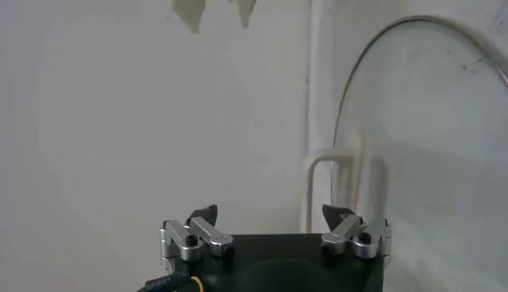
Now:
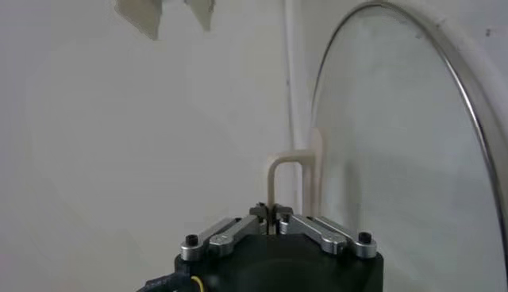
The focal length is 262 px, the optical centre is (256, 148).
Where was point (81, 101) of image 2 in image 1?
[106, 80]
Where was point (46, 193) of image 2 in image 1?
[66, 165]
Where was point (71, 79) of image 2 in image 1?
[98, 58]
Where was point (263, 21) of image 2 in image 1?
[289, 18]
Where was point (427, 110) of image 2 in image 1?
[456, 131]
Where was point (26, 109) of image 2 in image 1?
[53, 83]
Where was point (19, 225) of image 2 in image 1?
[39, 193]
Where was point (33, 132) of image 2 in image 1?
[58, 105]
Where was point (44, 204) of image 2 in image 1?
[63, 175]
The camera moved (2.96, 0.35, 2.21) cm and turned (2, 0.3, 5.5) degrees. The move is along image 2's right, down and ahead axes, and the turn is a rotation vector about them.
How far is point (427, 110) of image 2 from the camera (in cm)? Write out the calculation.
In image 1: (456, 131)
Lens distortion: small
With the camera's turn undone = (456, 131) rotated by (-2, -0.3, -5.5) degrees = (451, 121)
Parallax in x = 451 − 427 = 24 px
Pixels from centre = 451 − 256 = 195 px
Depth = (focal length × move right − pixels from centre × move ahead) / parallax = (262 × 2.96 − 195 × 2.21) / 24 = (775.52 − 430.95) / 24 = 344.57 / 24 = 14.4 cm
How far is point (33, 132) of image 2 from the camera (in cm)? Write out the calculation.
In image 1: (58, 105)
Lens distortion: small
With the camera's turn undone = (58, 105) rotated by (-2, -0.3, -5.5) degrees = (54, 133)
Parallax in x = 54 − 33 = 21 px
Pixels from centre = 54 − 256 = -202 px
Depth = (focal length × move right − pixels from centre × move ahead) / parallax = (262 × 2.96 − (-202) × 2.21) / 21 = (775.52 − (-446.42)) / 21 = 1221.94 / 21 = 58.2 cm
